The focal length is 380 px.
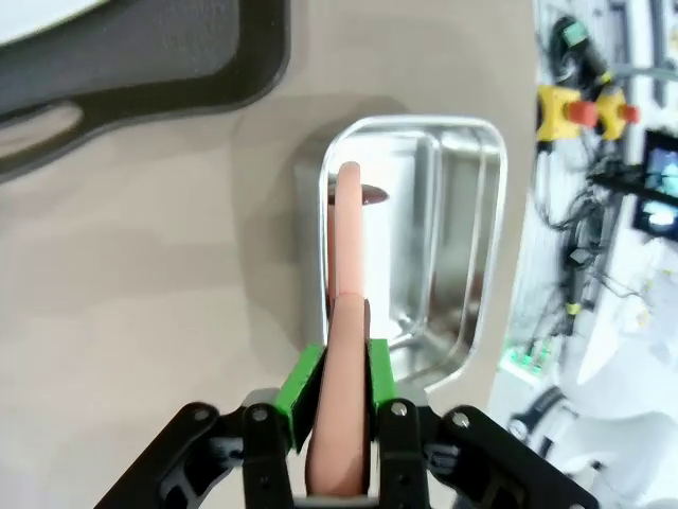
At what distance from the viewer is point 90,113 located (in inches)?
5.49

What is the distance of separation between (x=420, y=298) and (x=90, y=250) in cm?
23.7

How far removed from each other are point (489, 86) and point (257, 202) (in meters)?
0.202

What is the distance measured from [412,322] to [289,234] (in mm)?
133

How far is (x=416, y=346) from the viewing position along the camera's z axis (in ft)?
0.970

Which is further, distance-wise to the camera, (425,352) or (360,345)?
(425,352)

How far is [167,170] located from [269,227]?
0.068 m

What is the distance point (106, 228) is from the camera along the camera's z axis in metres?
0.178

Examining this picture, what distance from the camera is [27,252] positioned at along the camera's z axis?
15.8cm

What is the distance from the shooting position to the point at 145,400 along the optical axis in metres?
0.220

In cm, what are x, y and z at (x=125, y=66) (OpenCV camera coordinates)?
(-10.4, -9.5, 15.1)

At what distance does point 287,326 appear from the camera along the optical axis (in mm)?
253

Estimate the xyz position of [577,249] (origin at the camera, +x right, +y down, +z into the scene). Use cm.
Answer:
(47.3, -2.1, 65.9)

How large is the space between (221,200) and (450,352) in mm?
199

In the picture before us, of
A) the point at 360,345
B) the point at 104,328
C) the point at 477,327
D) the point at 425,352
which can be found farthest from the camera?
the point at 425,352

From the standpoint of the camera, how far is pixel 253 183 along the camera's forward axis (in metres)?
0.210

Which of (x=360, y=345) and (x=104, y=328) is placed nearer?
(x=360, y=345)

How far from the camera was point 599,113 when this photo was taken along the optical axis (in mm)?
565

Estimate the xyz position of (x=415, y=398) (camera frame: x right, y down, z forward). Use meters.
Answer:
(0.026, 0.045, 0.120)

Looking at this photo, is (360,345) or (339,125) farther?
(339,125)

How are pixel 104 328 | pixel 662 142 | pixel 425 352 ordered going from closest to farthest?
pixel 104 328 → pixel 425 352 → pixel 662 142

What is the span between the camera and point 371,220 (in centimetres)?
25.6

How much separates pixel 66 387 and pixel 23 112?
0.163 metres
